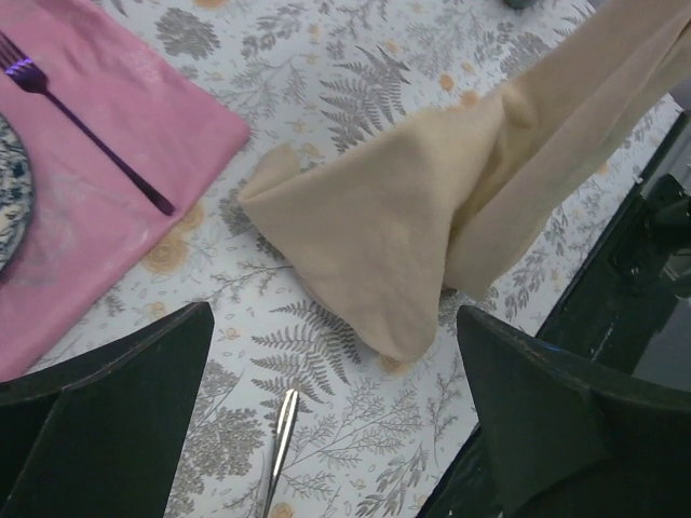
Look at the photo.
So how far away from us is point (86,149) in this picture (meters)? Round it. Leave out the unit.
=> 0.37
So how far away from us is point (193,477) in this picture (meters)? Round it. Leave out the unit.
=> 0.34
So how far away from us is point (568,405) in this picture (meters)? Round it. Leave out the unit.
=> 0.08
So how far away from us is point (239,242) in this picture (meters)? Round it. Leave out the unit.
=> 0.40
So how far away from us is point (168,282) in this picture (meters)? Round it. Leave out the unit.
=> 0.37
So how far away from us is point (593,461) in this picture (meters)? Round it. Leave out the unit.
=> 0.07
